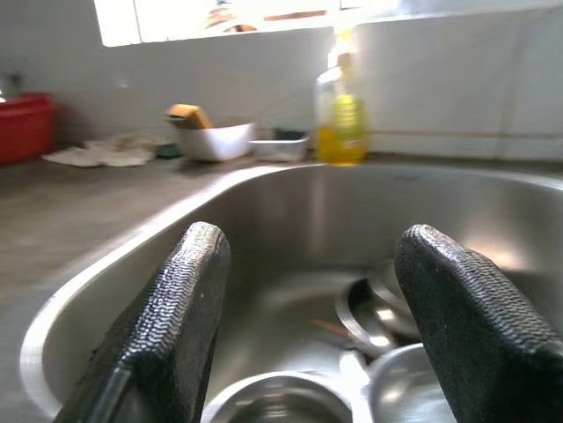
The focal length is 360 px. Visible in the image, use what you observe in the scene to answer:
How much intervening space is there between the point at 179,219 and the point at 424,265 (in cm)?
31.6

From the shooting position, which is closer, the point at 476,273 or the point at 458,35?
the point at 476,273

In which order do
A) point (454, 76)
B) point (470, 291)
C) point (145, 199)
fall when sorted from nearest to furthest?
point (470, 291) → point (145, 199) → point (454, 76)

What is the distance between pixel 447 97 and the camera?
1.667 ft

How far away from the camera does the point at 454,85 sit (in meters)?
0.500

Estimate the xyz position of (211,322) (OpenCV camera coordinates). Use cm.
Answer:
(-1.6, 2.6, 8.2)

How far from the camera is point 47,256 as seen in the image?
0.301 m

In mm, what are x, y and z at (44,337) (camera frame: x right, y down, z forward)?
(-139, 76, 211)

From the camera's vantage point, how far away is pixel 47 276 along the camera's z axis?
269 millimetres

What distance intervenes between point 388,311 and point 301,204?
190 mm

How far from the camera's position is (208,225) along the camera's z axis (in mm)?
96

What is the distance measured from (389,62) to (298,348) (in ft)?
1.372

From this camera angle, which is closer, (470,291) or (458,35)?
(470,291)

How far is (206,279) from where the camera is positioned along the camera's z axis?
0.253 ft

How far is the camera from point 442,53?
49.2 cm

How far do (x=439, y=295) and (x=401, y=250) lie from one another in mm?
23

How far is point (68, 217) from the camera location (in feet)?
1.264

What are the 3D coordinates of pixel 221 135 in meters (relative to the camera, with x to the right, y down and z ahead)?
(-0.090, -0.110, 0.537)

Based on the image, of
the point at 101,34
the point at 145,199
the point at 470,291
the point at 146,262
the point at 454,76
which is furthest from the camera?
the point at 101,34

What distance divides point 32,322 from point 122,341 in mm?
206

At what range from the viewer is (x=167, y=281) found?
68mm

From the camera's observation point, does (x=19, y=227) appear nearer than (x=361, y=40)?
Yes

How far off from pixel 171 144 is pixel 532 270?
60.2 cm
